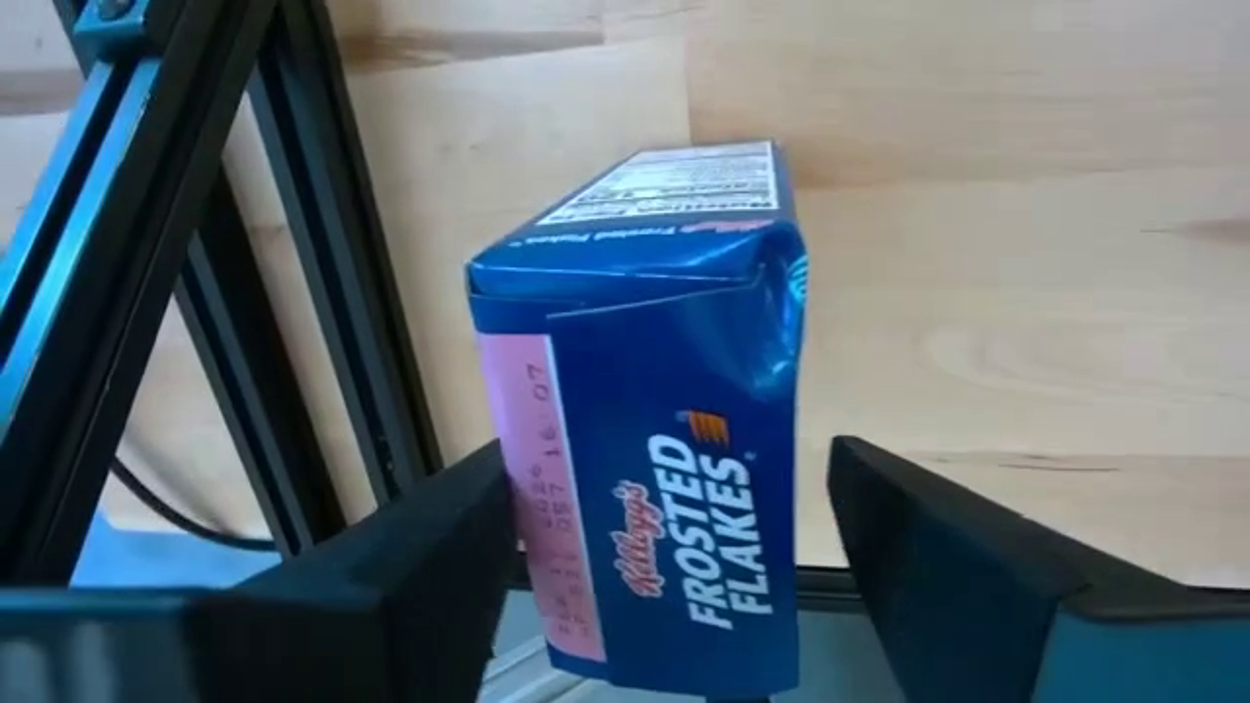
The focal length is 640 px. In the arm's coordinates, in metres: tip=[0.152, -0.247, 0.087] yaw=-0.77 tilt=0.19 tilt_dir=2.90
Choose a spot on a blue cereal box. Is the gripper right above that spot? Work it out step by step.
Blue cereal box: pixel (655, 399)
Where the gripper would land: (687, 466)
Offset right in the picture: about -0.003 m
Offset up in the picture: about 0.026 m
Picture right, in the arm's axes = (cos(yaw), sin(yaw)) = (cos(-0.77), sin(-0.77)) = (0.718, -0.696)
Picture up, in the arm's axes = (-sin(yaw), cos(yaw)) = (0.696, 0.718)
Move = offset right * picture right + offset up * picture up = -0.003 * (0.718, -0.696) + 0.026 * (0.696, 0.718) = (0.016, 0.021) m
Target = tip + move = (0.152, -0.247) + (0.016, 0.021) = (0.168, -0.226) m
Length of the move = sqrt(0.016^2 + 0.021^2) = 0.026 m
Lined up (within 0.02 m)? 0.026 >= 0.02, so no
